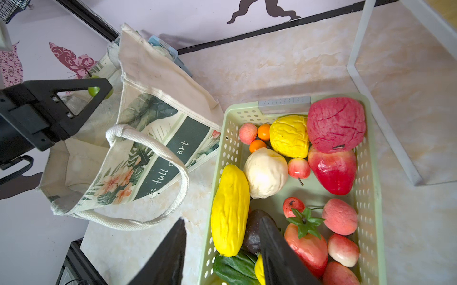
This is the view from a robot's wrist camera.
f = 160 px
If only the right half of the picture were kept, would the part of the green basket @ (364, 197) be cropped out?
no
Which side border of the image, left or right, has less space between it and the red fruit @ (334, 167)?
right
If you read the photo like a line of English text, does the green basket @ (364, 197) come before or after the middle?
after
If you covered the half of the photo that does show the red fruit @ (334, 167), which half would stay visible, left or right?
left
